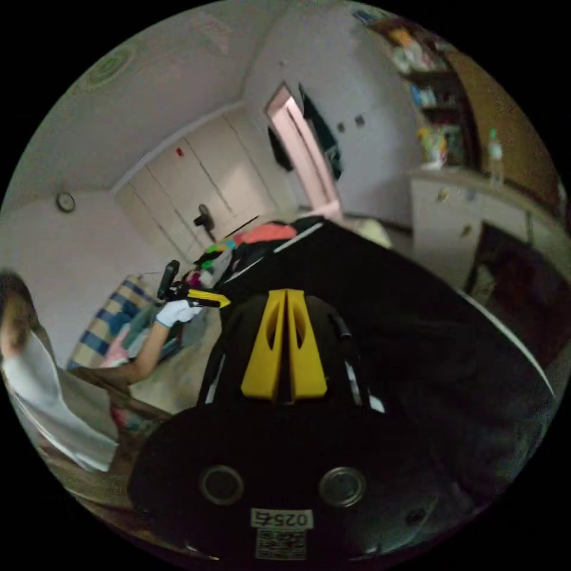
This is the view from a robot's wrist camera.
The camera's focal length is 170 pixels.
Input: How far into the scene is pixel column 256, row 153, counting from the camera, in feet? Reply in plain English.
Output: About 9.0 feet from the camera.
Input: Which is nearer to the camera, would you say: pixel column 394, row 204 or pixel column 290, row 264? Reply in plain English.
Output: Looks like pixel column 290, row 264.
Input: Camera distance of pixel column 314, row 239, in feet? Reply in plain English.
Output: It's about 1.8 feet away.
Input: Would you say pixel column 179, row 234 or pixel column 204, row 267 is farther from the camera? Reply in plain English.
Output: Pixel column 179, row 234 is deeper.
